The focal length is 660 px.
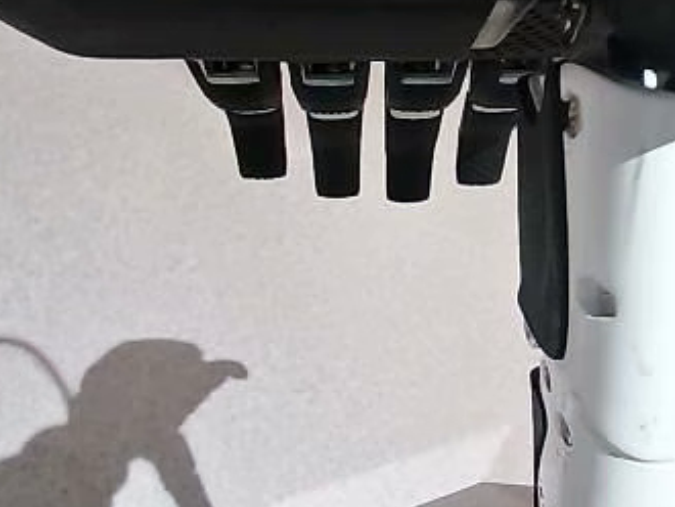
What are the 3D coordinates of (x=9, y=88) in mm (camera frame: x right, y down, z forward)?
(-314, -158, 650)

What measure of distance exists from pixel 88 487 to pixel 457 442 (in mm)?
331

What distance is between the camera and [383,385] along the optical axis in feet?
2.13

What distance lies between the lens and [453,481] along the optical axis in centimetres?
63.0

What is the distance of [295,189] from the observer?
0.71 m

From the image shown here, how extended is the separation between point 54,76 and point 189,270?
243 millimetres

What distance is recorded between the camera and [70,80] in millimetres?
677

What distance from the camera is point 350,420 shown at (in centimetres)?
62.3

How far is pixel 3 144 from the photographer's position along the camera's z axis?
62.4 centimetres

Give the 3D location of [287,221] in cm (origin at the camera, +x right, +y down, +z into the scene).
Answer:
(-5.2, -3.3, 69.2)

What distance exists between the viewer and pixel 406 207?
0.75m

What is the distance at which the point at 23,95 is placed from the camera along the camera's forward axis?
65.2 cm

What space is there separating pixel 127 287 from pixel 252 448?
18.1 cm

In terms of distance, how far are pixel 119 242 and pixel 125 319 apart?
0.08m

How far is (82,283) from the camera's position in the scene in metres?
0.59

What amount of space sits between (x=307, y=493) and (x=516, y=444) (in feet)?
0.74

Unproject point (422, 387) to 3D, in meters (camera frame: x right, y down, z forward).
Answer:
(0.085, 0.135, 0.661)

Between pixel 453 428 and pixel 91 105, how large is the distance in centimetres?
48.4
